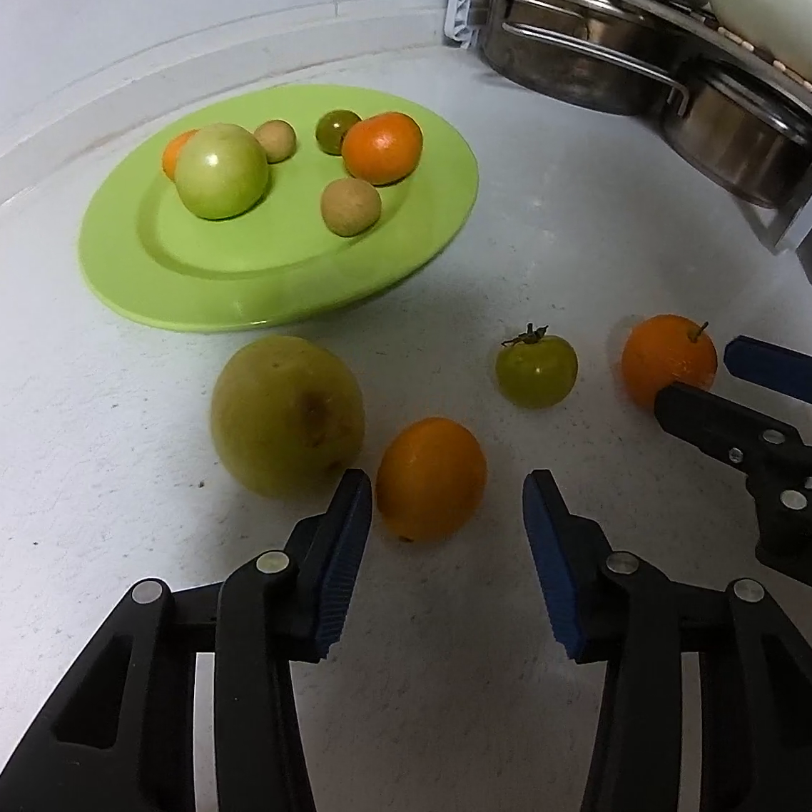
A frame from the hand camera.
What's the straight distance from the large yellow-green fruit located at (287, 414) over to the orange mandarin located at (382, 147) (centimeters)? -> 15.1 cm
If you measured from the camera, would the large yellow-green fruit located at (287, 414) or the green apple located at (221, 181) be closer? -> The large yellow-green fruit
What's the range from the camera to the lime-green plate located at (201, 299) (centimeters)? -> 15.5 cm
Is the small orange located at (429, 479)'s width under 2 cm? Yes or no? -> No
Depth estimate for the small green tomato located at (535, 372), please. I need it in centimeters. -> 14.7 cm
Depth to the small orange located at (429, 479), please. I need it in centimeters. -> 11.7 cm
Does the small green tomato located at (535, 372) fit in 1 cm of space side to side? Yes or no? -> No
